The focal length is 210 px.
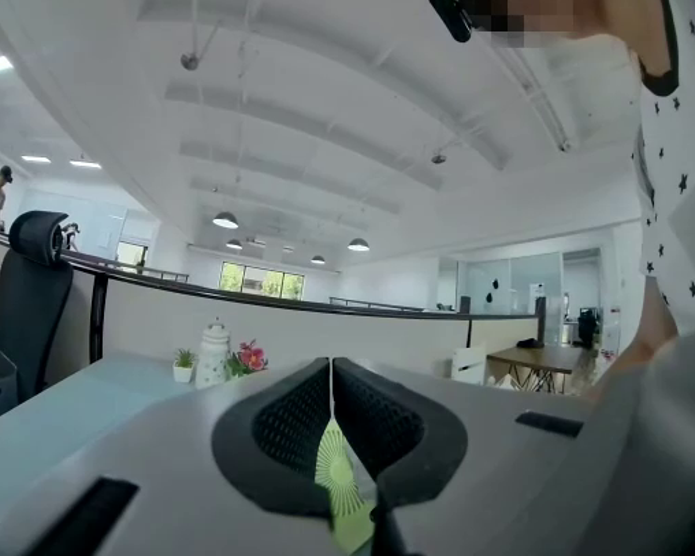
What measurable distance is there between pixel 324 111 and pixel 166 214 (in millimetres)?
3804

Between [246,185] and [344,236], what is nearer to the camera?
[246,185]

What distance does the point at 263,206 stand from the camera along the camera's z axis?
4791mm

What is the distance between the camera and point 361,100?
224.9cm

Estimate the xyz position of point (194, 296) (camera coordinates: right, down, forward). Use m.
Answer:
(-0.485, 0.069, 0.560)

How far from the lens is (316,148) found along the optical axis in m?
3.211

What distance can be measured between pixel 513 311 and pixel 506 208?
222.5cm

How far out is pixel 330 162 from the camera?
3588 millimetres

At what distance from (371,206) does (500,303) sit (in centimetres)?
374.9

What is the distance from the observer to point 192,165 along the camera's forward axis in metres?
3.291

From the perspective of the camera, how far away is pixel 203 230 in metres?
5.183

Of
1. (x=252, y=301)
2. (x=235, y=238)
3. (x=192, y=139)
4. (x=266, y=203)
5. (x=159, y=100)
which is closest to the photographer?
(x=252, y=301)

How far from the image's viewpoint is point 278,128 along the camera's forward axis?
106.60 inches

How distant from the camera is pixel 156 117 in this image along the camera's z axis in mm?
1817

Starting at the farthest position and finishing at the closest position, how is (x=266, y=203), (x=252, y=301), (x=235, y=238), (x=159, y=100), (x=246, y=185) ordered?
1. (x=235, y=238)
2. (x=266, y=203)
3. (x=246, y=185)
4. (x=159, y=100)
5. (x=252, y=301)

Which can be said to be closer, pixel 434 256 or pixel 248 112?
pixel 248 112

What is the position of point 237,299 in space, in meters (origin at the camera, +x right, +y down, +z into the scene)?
(-0.366, 0.077, 0.634)

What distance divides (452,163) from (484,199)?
95.9 centimetres

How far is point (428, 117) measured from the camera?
2.193 metres

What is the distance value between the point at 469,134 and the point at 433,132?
1.832 feet

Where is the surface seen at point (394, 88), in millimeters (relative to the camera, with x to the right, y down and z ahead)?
(611, -2179, 1821)

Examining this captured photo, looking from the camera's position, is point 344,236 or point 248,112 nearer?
point 248,112

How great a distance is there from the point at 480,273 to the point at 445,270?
904 mm
